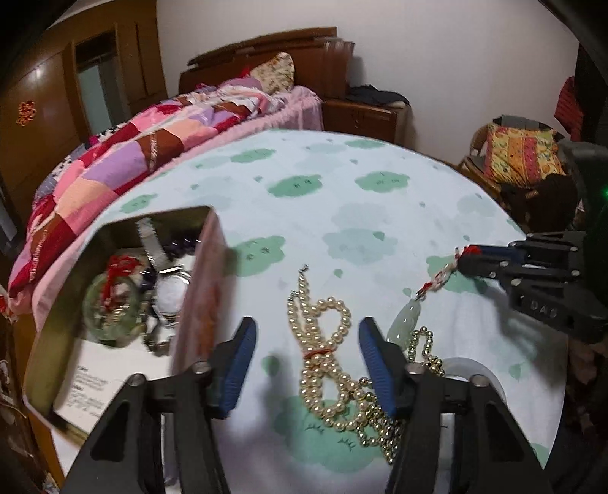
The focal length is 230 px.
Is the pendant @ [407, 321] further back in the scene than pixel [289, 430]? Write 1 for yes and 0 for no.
1
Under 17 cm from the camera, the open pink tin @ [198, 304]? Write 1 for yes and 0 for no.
1
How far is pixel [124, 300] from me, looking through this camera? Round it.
15 cm
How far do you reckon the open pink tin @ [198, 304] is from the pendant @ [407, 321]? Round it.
14 cm
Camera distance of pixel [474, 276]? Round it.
16 cm
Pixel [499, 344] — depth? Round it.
12 cm
